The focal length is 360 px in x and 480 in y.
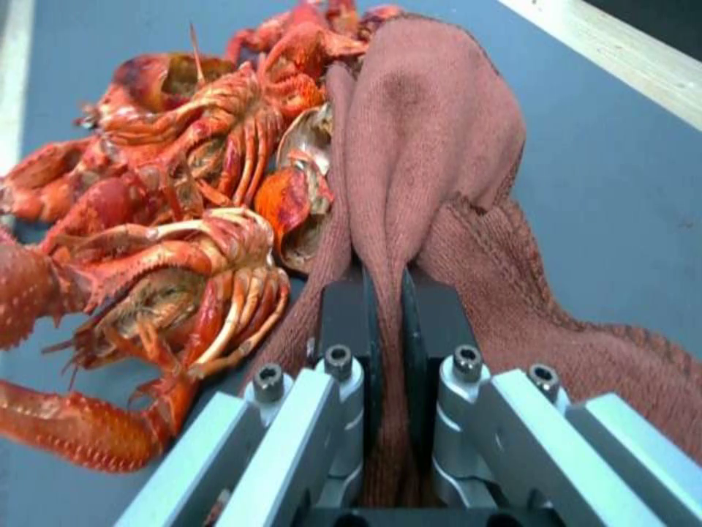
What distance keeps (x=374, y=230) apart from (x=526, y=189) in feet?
0.402

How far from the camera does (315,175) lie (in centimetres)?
16.2

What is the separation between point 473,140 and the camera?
15.5 centimetres

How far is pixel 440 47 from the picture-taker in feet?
0.527

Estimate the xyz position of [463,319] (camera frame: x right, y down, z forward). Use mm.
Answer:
(31, 11, 98)

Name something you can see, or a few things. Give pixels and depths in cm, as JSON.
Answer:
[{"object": "towel", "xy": [431, 147], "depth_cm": 13.9}]

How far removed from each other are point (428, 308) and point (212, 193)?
4.39 inches

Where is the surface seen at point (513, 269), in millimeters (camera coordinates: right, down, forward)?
(66, 1, 144)

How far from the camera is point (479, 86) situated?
16.4cm

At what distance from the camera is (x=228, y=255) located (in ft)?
0.461

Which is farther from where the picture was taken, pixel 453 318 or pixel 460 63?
pixel 460 63

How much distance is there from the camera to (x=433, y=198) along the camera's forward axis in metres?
0.134

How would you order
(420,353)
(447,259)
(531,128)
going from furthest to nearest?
(531,128), (447,259), (420,353)

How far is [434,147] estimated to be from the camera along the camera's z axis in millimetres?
139

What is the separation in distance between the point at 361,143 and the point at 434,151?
2.9cm

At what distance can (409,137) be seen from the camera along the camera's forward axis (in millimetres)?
142

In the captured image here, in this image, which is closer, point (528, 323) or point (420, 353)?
point (420, 353)

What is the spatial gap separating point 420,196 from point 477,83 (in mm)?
64
